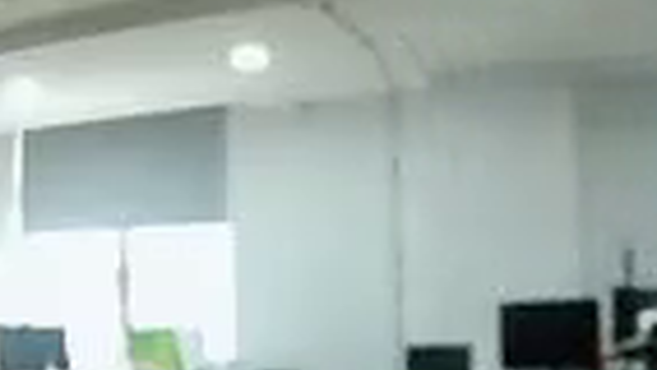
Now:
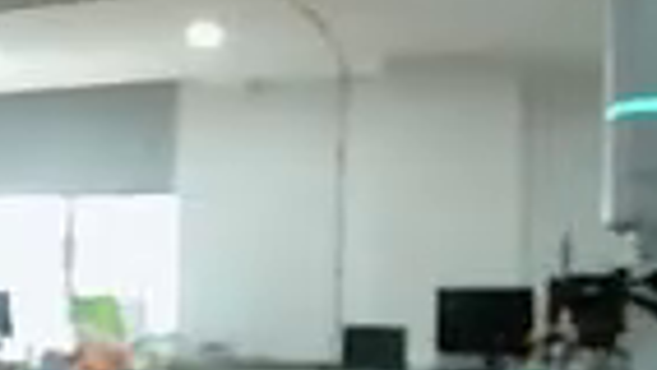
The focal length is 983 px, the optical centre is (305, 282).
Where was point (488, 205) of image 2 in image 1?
[546, 217]
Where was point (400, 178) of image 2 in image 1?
[455, 194]
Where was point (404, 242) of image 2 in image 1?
[463, 259]
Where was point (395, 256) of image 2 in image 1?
[454, 274]
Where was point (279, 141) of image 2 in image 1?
[331, 162]
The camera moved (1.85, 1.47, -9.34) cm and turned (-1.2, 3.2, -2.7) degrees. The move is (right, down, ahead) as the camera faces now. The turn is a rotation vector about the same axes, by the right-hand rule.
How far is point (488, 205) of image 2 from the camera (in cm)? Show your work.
In image 1: (546, 217)
Lens distortion: small
Corrected for the turn = (546, 217) rotated by (1.2, -3.2, 2.7) degrees = (492, 207)
Parallax in x = 492 - 488 = 4 px, too small to triangulate
Depth by eye: about 519.8 cm
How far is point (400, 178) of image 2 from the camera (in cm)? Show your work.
In image 1: (455, 194)
Lens distortion: small
Corrected for the turn = (455, 194) rotated by (1.2, -3.2, 2.7) degrees = (404, 180)
Parallax in x = 404 - 400 = 4 px, too small to triangulate
Depth by eye: about 529.5 cm
